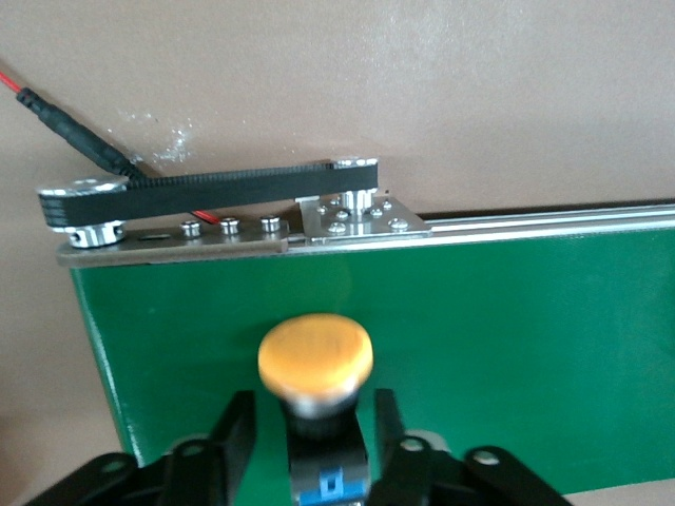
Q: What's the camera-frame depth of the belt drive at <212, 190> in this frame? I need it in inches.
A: Approx. 5.9 inches.
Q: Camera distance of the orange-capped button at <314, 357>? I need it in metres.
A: Approx. 0.141 metres.
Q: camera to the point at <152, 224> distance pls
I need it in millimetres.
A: Approx. 155 millimetres.
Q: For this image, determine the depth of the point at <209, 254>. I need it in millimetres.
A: Approx. 145 millimetres.
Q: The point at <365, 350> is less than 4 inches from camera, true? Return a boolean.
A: False
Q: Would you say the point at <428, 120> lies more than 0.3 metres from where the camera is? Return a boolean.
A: False
